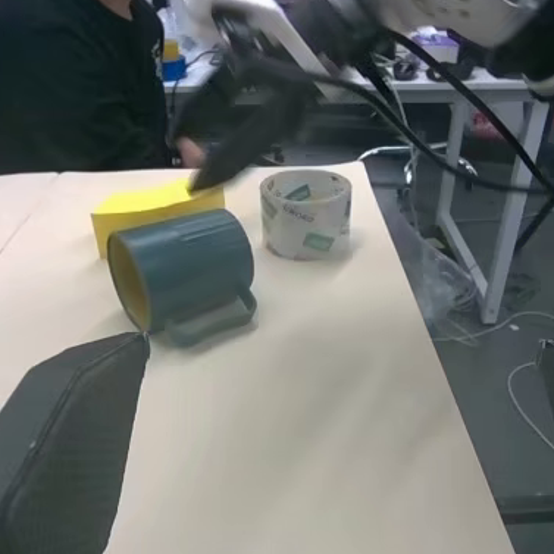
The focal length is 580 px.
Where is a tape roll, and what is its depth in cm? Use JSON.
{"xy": [307, 213], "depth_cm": 55.2}
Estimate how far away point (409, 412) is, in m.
0.405
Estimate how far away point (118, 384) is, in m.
0.085
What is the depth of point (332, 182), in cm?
59.5
